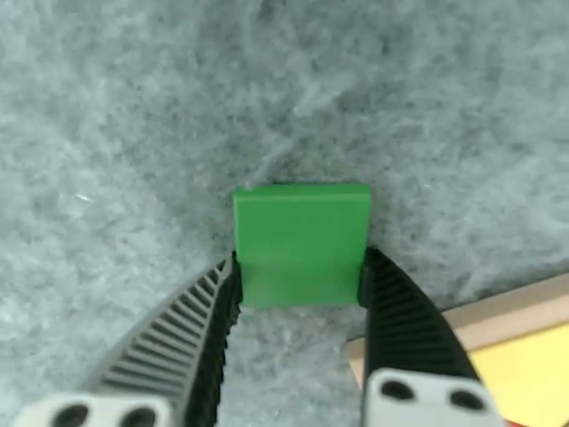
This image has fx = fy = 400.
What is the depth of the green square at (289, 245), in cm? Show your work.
True size ≈ 3.5 cm
Endpoints: (236, 247), (365, 244)
Apparent size = √((365 − 236)² + (247 − 244)²) = 129 px
Depth = focal length × true size ÷ apparent size = 400 × 3.5 ÷ 129 = 10.9 cm
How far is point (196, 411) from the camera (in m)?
0.078
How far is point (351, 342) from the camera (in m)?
0.132
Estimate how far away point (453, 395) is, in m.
0.073
